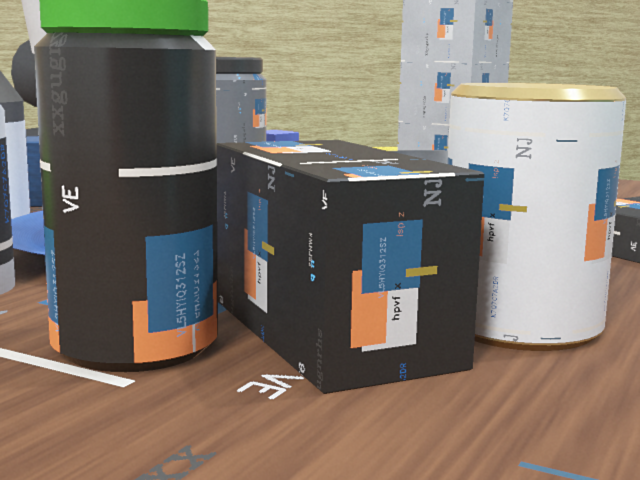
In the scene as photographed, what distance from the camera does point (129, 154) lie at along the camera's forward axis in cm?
30.4

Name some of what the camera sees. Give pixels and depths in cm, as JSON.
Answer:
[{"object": "jar", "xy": [128, 180], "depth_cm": 30.6}, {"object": "can", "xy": [541, 207], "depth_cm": 34.2}]

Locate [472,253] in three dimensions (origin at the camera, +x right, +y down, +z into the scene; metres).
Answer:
(0.058, 0.005, 0.324)

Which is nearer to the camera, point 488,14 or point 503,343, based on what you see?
point 503,343

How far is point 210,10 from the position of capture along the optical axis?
292.8 cm

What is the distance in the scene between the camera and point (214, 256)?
34.2 cm

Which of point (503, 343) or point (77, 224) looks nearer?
point (77, 224)

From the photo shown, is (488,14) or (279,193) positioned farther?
(488,14)

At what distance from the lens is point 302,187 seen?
1.023ft

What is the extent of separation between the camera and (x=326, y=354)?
306 millimetres

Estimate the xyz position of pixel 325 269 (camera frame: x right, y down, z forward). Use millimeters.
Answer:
(2, 10, 299)

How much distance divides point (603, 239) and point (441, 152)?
1.123 feet

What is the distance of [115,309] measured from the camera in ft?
1.04

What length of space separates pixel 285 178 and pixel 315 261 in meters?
0.04

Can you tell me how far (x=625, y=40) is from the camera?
3.68 metres

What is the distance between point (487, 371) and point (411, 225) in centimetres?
7.1

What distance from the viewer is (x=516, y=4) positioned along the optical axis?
342.1cm
